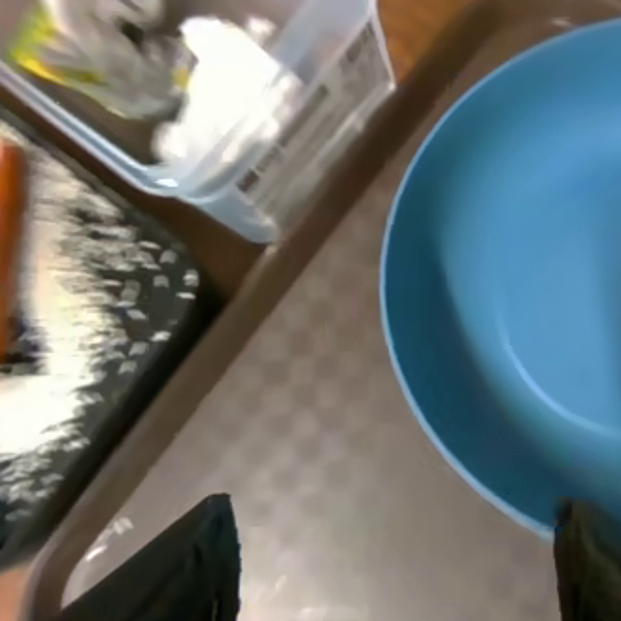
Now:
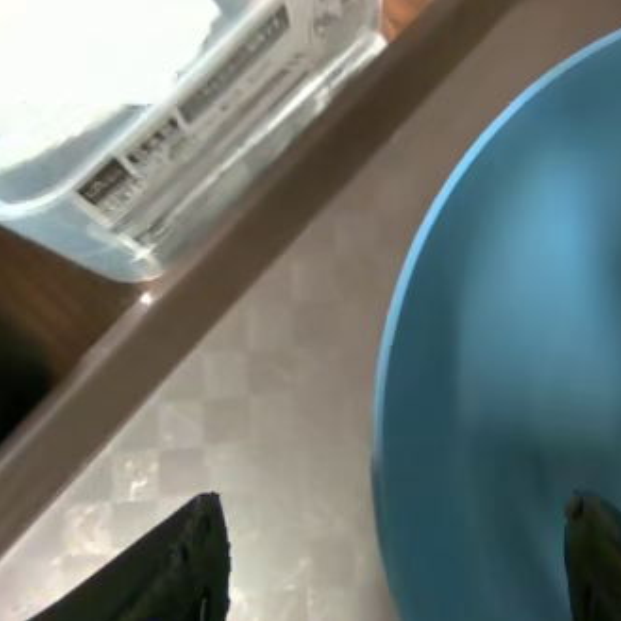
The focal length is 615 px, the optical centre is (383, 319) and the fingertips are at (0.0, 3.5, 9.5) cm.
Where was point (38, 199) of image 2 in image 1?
[219, 191]
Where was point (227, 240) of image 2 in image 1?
[313, 212]
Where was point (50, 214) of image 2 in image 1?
[224, 198]
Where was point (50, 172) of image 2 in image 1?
[222, 179]
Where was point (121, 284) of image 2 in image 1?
[257, 242]
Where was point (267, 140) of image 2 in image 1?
[330, 151]
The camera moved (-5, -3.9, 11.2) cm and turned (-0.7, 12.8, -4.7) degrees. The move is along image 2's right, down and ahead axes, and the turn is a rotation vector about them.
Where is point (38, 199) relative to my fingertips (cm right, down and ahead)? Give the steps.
Match in image 1: (219, 191)
Lens distortion: small
Corrected for the turn = (219, 191) rotated by (0.7, -12.8, 4.7) degrees = (72, 151)
Shift in y = 151 - 199 = -48 px
Pixels from centre = 151 - 319 = -168 px
Depth = (focal length · move down - pixels from centre · move ahead) / shift = (615 · (-3.9) - (-168) · 11.2) / (-48) = (-2398.5 - (-1881.6)) / (-48) = -516.9 / (-48) = 10.8 cm
Right of the camera = (x - centre x) · depth / focal length = (38 - 383) · 10.8 / 615 = -6.1 cm
Down from the camera = (y - centre y) · depth / focal length = (199 - 319) · 10.8 / 615 = -2.1 cm
From the fingertips = (right, down, depth) - fingertips = (-6.1, -2.1, 10.8) - (0.0, 3.5, 9.5) = (-6.1, -5.6, 1.3) cm
Between the fingers? no
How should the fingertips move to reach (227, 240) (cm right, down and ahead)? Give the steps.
Match in image 1: (313, 212)
Lens distortion: small
Corrected for the turn = (313, 212) rotated by (0.7, -12.8, 4.7) degrees = (178, 187)
Shift in y = 187 - 240 = -53 px
Pixels from centre = 187 - 319 = -132 px
Depth = (focal length · move down - pixels from centre · move ahead) / shift = (615 · (-3.9) - (-132) · 11.2) / (-53) = (-2398.5 - (-1478.4)) / (-53) = -920.1 / (-53) = 17.4 cm
Right of the camera = (x - centre x) · depth / focal length = (227 - 383) · 17.4 / 615 = -4.4 cm
Down from the camera = (y - centre y) · depth / focal length = (240 - 319) · 17.4 / 615 = -2.2 cm
From the fingertips = (right, down, depth) - fingertips = (-4.4, -2.2, 17.4) - (0.0, 3.5, 9.5) = (-4.4, -5.7, 7.9) cm
Between the fingers? no
